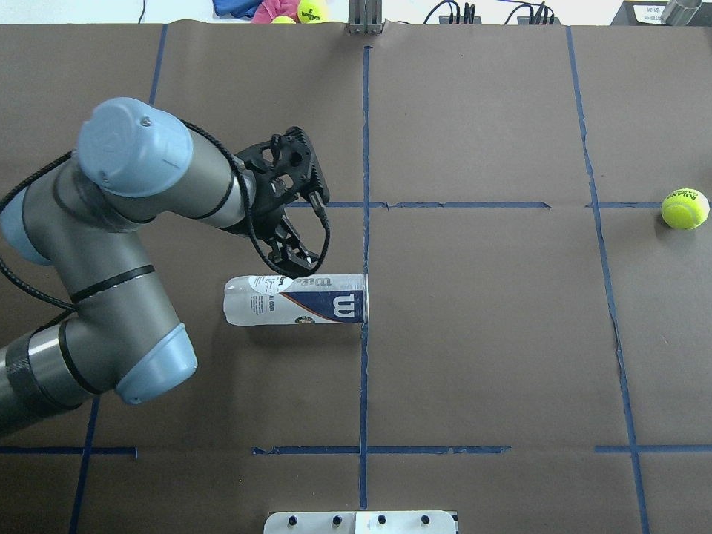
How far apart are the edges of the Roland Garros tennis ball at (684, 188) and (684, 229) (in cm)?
6.6
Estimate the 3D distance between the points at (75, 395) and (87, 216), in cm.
15.9
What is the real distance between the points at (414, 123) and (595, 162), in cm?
33.2
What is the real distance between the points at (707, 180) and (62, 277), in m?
0.991
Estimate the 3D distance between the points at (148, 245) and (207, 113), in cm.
27.7
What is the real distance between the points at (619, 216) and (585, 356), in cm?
25.8
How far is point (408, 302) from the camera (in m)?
0.838
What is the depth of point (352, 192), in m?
0.903
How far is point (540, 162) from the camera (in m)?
0.931
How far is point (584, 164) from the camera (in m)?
0.930
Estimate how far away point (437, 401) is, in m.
0.784
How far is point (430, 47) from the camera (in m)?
1.023
